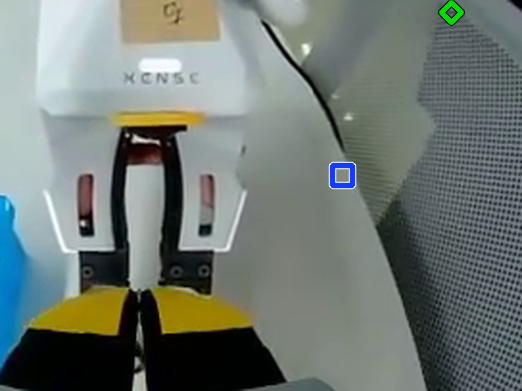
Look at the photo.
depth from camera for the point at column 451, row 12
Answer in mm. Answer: about 271 mm
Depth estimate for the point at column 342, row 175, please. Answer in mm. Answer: about 314 mm
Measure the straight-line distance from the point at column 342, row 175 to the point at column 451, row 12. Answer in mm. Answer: about 154 mm
